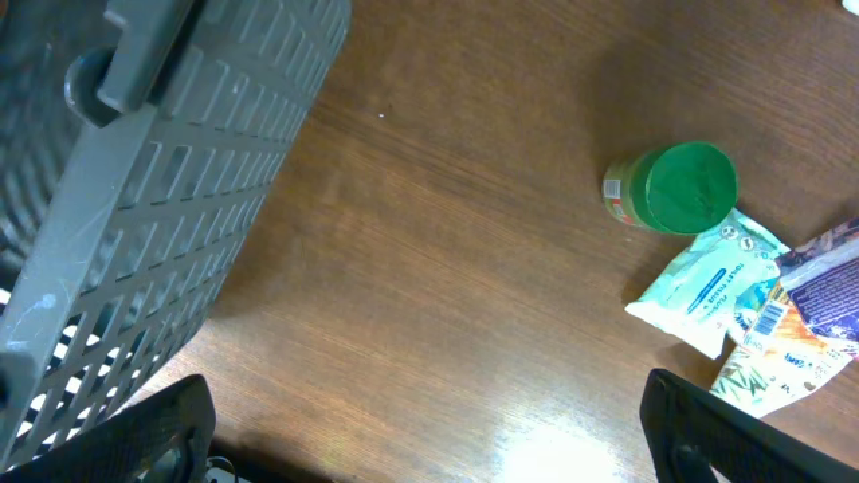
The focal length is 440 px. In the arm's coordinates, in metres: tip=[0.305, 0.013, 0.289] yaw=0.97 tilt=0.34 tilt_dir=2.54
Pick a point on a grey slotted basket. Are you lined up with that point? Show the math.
Grey slotted basket: at (171, 172)
Where the gripper would land: (429, 243)
Gap right in the picture ≈ -0.105 m
Gap up in the picture ≈ 0.051 m
Picture right, in the arm's axes = (cos(yaw), sin(yaw)) = (cos(0.97), sin(0.97)) = (0.565, 0.825)
Picture up, in the arm's axes = (-sin(yaw), cos(yaw)) = (-0.825, 0.565)
Move = gap right × picture right + gap up × picture up = -0.105 × (0.565, 0.825) + 0.051 × (-0.825, 0.565) = (-0.101, -0.058) m
Goal = tip + move = (0.305, 0.013) + (-0.101, -0.058) = (0.204, -0.045) m
Length of the move = √((-0.101)² + (-0.058)²) = 0.116 m
Lined up (within 0.02 m)? 0.116 ≥ 0.02, so no
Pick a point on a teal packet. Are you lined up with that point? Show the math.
Teal packet: at (702, 301)
Where the gripper would land: (429, 243)
Gap right in the picture ≈ 0.228 m
Gap up in the picture ≈ -0.041 m
Picture right, in the arm's axes = (cos(yaw), sin(yaw)) = (cos(0.97), sin(0.97)) = (0.565, 0.825)
Picture up, in the arm's axes = (-sin(yaw), cos(yaw)) = (-0.825, 0.565)
Move = gap right × picture right + gap up × picture up = 0.228 × (0.565, 0.825) + (-0.041) × (-0.825, 0.565) = (0.163, 0.165) m
Goal = tip + move = (0.305, 0.013) + (0.163, 0.165) = (0.468, 0.178) m
Length of the move = √(0.163² + 0.165²) = 0.232 m
Lined up (within 0.02 m)? 0.232 ≥ 0.02, so no
